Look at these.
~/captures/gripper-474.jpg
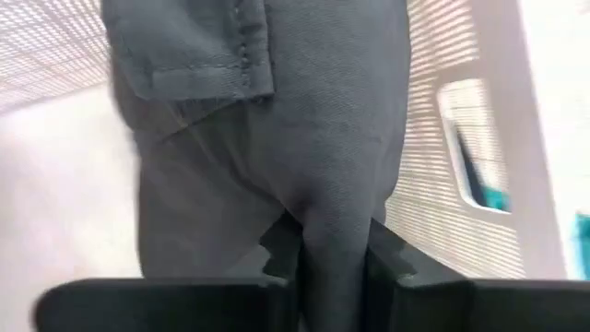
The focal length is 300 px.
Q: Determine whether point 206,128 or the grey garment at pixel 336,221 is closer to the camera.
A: The grey garment at pixel 336,221
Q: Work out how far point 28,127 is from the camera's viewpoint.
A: ~23.7 centimeters
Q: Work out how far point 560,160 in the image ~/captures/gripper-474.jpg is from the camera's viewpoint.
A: ~14.1 centimeters
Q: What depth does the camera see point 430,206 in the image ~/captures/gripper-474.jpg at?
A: ~22.3 centimeters
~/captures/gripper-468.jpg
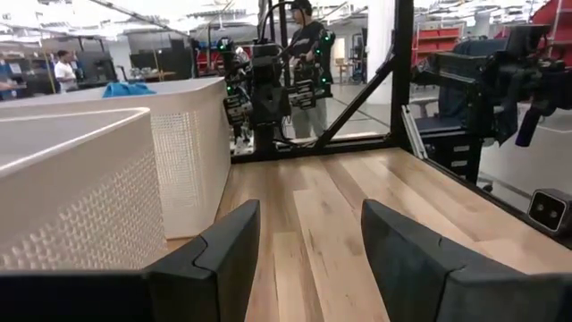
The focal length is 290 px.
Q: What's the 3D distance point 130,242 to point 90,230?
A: ~4.4 centimeters
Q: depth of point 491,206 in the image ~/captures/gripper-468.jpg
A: ~46.5 centimeters
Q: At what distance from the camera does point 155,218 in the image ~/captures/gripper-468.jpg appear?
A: ~21.1 centimeters
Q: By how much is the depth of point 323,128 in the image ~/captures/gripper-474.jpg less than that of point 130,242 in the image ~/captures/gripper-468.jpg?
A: 9.1 centimeters
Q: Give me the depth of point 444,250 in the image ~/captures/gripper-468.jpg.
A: ~6.7 centimeters
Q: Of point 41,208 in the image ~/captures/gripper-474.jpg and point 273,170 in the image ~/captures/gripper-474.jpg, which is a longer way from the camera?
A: Point 41,208 in the image ~/captures/gripper-474.jpg
